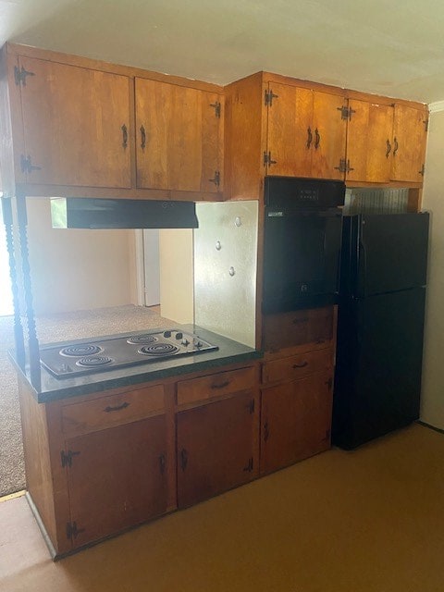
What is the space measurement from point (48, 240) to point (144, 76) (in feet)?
16.5

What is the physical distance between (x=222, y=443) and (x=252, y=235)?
1.15 meters

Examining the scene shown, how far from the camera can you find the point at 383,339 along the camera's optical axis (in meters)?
2.95

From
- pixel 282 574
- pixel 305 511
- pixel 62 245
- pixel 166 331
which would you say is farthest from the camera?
pixel 62 245

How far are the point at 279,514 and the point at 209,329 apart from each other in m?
1.14

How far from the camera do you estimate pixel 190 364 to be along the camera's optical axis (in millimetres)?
2238

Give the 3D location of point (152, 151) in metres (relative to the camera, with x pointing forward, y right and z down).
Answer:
(2.23, -0.35, -0.72)

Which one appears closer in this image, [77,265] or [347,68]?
[347,68]

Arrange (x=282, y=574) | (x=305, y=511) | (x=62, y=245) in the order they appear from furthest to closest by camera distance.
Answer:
(x=62, y=245)
(x=305, y=511)
(x=282, y=574)

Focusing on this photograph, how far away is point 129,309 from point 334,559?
5.54 metres

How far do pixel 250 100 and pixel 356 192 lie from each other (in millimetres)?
1120

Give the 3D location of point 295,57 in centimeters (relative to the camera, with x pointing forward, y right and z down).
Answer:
(213, 35, -114)

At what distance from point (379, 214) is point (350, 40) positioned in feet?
4.24

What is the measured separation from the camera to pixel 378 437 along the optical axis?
3.10 meters

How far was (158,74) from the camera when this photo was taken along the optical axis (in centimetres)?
220

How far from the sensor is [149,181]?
2.24 meters

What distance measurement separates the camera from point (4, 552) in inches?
82.8

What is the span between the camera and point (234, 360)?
239 cm

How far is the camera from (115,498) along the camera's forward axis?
2.12 metres

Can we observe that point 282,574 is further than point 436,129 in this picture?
No

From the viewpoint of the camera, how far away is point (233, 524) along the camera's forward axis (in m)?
2.28

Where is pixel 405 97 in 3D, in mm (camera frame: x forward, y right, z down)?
(2846, 1170, -1264)
